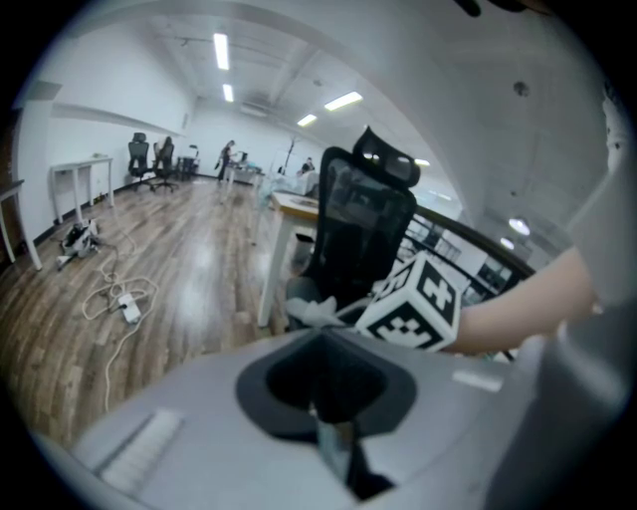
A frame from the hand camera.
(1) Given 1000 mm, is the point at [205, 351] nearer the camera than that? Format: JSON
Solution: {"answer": true}
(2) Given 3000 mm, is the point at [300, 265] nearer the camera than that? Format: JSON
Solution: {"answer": true}
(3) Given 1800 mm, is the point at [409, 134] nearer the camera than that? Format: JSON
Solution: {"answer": false}
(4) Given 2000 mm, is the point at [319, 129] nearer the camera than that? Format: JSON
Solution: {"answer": false}
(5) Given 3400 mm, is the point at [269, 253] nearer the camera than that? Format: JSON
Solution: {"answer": true}
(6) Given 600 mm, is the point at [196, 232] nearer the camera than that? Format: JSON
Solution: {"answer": false}
